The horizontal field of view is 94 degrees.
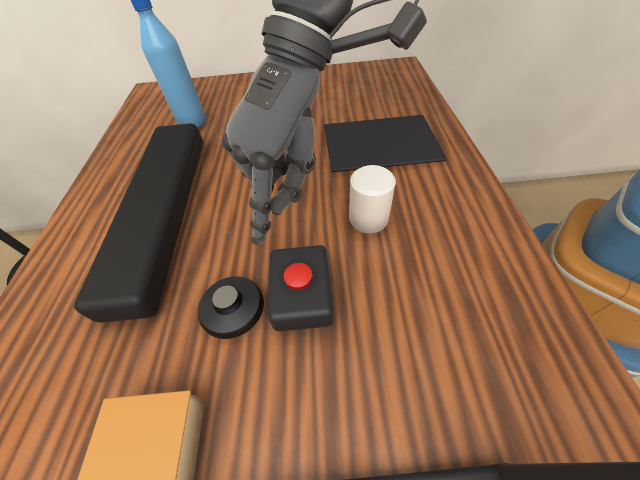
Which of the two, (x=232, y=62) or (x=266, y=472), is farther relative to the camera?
(x=232, y=62)

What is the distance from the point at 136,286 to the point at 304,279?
241 millimetres

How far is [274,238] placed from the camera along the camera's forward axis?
1.760 feet

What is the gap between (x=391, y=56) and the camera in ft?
3.526

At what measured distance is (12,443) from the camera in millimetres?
365

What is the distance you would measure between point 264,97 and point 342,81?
0.724 m

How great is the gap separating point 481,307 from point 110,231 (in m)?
0.596

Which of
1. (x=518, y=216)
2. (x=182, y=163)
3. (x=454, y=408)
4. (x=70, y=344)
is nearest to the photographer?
(x=454, y=408)

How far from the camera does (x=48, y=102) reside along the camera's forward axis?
43.51 inches

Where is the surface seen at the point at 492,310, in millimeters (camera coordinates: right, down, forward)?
(251, 103, 432)

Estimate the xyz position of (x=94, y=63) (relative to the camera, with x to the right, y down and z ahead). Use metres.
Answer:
(-0.773, -0.605, 1.017)

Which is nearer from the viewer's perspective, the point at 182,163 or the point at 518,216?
the point at 518,216

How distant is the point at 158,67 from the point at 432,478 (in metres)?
0.854

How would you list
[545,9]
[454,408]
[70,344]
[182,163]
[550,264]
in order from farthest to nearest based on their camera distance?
[545,9], [182,163], [550,264], [70,344], [454,408]

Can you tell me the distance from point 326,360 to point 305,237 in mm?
216

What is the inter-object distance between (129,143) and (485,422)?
0.912 m

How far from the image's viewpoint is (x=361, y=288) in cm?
46.5

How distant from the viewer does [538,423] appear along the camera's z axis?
346mm

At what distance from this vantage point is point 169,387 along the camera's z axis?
39.3 cm

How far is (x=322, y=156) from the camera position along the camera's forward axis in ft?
2.208

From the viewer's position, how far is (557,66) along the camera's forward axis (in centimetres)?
115.1

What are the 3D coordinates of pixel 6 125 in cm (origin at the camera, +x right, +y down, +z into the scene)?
(-122.7, -44.8, 116.0)
